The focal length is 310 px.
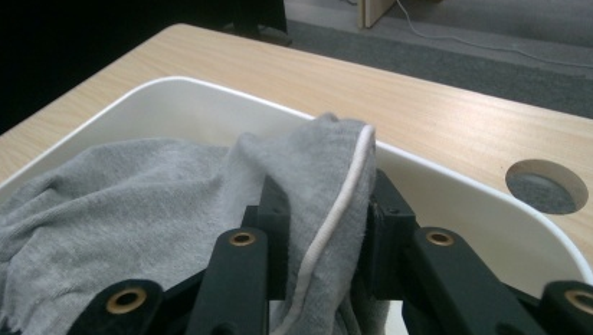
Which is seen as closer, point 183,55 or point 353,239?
point 353,239

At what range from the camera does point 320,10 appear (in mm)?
1763

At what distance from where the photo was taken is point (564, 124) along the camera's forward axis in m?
0.265

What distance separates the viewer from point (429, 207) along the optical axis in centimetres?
16.0

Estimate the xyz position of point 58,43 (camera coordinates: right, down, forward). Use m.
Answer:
(-0.569, -0.296, 0.734)

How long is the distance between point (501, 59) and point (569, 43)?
0.898 feet

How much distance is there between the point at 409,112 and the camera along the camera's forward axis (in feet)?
0.998

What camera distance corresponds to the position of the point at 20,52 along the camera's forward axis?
682mm

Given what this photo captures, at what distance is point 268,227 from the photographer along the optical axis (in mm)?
76

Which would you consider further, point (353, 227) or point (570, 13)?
point (570, 13)

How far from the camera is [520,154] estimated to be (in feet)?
0.838

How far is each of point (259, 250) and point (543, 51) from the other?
166.9cm

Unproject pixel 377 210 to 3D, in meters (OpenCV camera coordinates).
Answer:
(0.020, 0.011, 0.078)

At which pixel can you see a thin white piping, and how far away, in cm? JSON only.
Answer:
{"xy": [341, 203], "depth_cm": 7.9}

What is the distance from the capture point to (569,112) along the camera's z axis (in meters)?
1.088

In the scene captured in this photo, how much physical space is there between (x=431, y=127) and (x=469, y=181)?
0.545 feet

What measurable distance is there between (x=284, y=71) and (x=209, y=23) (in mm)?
1014
